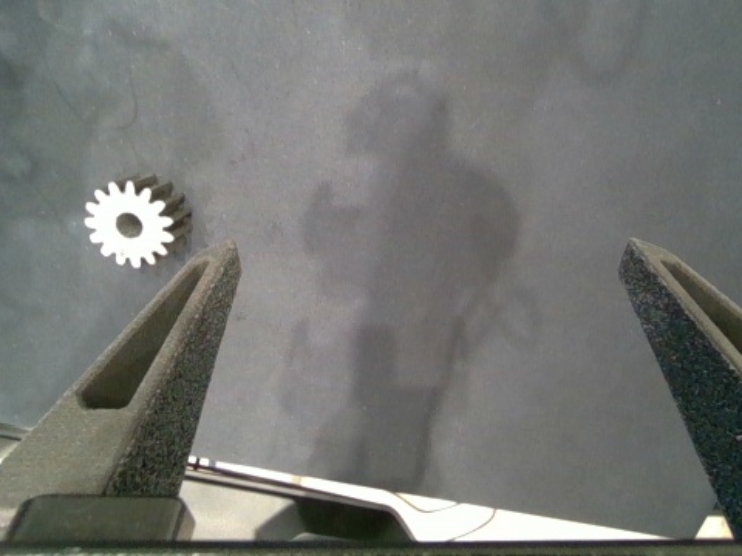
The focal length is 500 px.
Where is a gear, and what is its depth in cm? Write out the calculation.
Position in the image: (138, 223)
Edges: (126, 179), (151, 263)
Size in pixels = sqrt((151 - 126)^2 + (263 - 179)^2) = 88 px
Real size: about 4.9 cm
Distance = focal length * real size / size in pixels = 500 * 4.9 / 88 = 27.8 cm
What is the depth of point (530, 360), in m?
0.342
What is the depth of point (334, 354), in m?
0.343
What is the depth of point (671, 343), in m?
0.103
